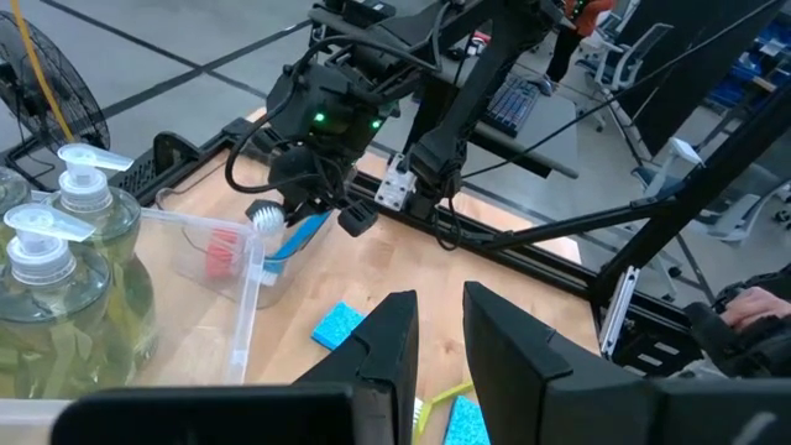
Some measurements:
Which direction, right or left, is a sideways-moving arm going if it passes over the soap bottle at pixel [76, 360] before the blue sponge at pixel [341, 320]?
Right
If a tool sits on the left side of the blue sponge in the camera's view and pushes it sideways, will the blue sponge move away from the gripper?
No
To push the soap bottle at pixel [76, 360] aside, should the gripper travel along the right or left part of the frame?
Left
